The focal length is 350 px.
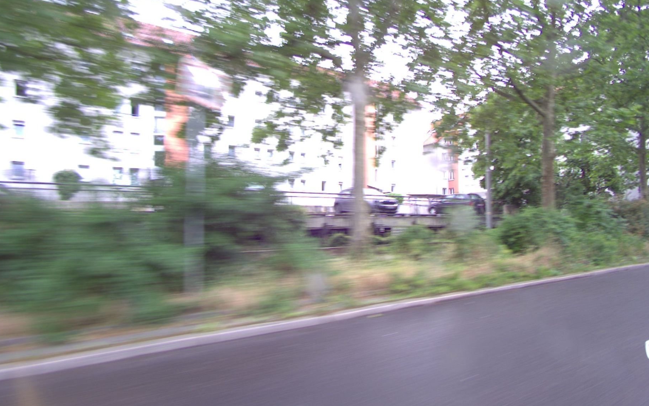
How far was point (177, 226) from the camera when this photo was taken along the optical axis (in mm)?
5139

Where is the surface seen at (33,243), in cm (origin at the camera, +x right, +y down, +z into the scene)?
(-335, 45, 401)

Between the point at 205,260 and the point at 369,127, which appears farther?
the point at 369,127

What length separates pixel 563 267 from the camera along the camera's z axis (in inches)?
327

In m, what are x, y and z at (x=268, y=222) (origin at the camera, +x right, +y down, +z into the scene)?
(-1.01, 0.34, 6.30)

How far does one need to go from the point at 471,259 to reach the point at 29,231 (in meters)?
7.62

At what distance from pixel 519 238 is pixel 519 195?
13.4 m

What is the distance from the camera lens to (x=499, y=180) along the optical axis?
21.0m

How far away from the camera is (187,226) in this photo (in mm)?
5101

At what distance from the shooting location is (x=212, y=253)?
5637 millimetres

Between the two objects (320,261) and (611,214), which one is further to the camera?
(611,214)

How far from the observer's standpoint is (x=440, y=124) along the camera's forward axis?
10.6 m

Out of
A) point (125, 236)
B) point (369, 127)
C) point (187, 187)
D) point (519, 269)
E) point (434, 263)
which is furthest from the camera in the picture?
point (369, 127)

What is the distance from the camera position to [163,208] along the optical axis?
5.02 m

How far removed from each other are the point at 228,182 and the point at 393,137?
3798 centimetres

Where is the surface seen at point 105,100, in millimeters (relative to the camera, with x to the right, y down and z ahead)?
(-4955, -2232, 7895)

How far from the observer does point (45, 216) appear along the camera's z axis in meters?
4.01

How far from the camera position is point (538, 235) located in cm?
887

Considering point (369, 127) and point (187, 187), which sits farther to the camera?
point (369, 127)

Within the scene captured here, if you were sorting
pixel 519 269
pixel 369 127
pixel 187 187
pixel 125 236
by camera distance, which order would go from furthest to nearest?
pixel 369 127 > pixel 519 269 > pixel 187 187 > pixel 125 236

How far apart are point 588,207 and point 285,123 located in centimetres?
930

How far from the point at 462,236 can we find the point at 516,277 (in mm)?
1382

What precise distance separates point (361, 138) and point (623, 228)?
1077 centimetres
